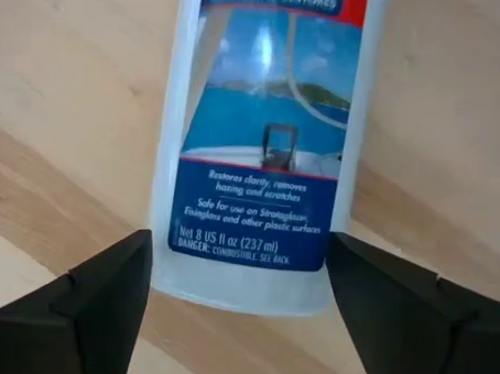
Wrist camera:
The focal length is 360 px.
### How far sideways must you move the gripper to be aligned with the white blue-labelled bottle at 268,150?
7 millimetres to the right

